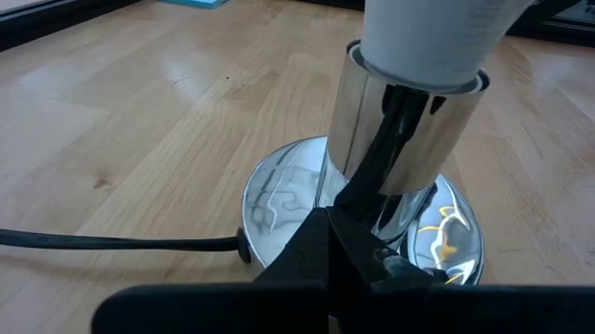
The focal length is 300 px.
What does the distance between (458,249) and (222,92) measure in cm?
18.1

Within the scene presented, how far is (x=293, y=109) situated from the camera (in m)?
0.213

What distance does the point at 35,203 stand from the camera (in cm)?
12.9

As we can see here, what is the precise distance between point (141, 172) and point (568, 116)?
1.043ft

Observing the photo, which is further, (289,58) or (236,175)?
(289,58)

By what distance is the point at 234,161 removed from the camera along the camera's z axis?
16.5cm

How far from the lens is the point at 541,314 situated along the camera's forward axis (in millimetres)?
37

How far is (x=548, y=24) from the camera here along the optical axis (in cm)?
42.5

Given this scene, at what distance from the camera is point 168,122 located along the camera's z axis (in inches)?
7.33

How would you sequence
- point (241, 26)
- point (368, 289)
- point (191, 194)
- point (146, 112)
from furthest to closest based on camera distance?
point (241, 26) → point (146, 112) → point (191, 194) → point (368, 289)

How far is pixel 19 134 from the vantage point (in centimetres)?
16.2

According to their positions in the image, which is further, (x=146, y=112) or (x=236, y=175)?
(x=146, y=112)

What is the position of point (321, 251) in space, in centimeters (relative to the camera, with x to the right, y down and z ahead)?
(0.5, 2.0, 7.2)

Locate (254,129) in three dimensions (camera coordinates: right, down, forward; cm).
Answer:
(-2.9, -2.6, 19.0)

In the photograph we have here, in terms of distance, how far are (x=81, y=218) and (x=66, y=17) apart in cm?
27.4

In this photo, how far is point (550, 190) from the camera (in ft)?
0.563

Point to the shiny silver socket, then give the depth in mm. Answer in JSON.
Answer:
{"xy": [400, 167], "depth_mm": 90}
